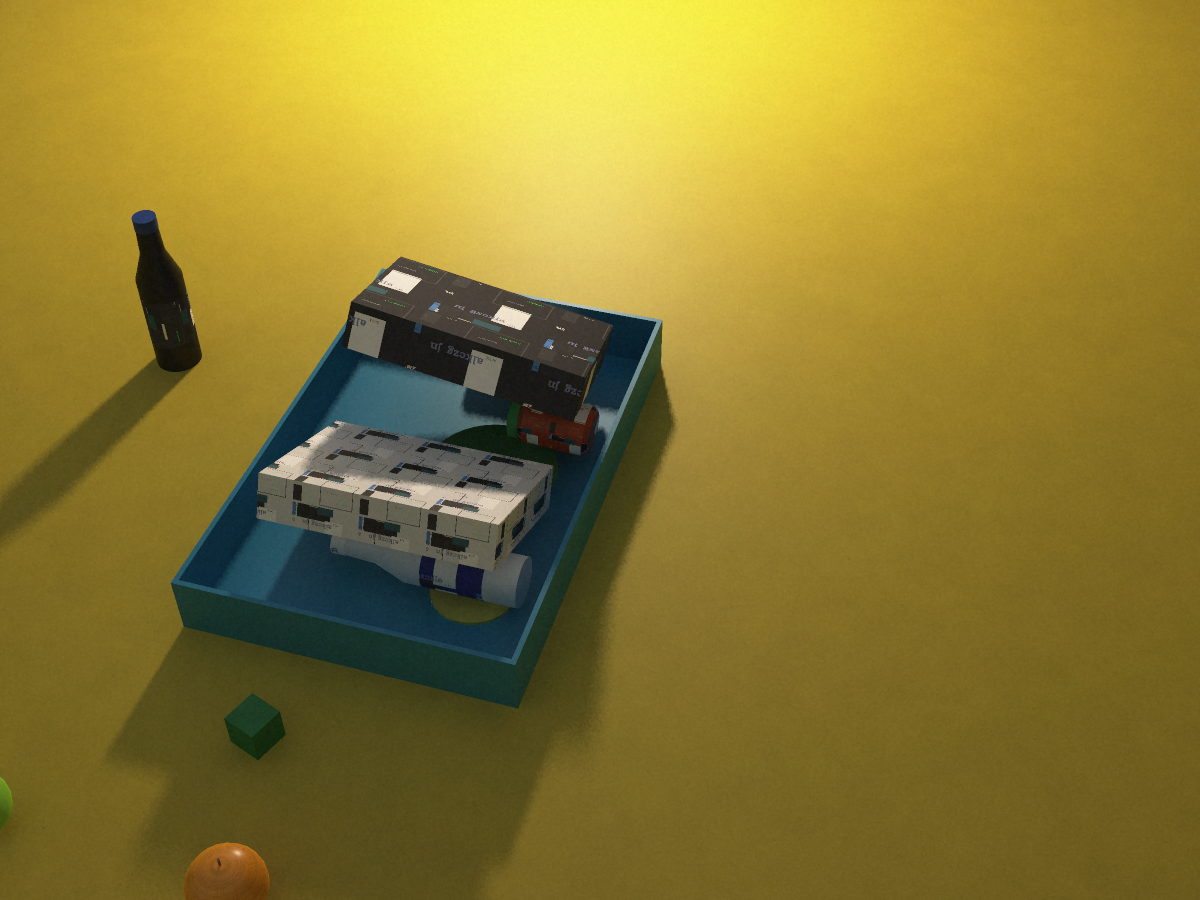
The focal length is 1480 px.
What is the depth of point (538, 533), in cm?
178.2
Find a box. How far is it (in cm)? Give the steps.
Location: (406, 494)
Opposite edges: (269, 465), (536, 521)
Size in the image = sqrt((536 - 269)^2 + (521 - 465)^2) = 273 px
True size: about 30.8 cm
Distance = focal length * true size / size in the image = 1480 * 30.8 / 273 = 167.0 cm
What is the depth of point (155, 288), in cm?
190.7
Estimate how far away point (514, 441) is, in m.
1.88
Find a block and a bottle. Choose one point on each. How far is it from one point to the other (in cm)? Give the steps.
Block: pixel (255, 726), depth: about 153.3 cm
Bottle: pixel (447, 573), depth: about 166.8 cm
Difference in the image plane: about 23.6 cm
Depth difference = 166.8 - 153.3 = 13.5 cm
Straight-line distance = sqrt(difference in the image plane^2 + depth difference^2) = sqrt(23.6^2 + 13.5^2) = 27.2 cm
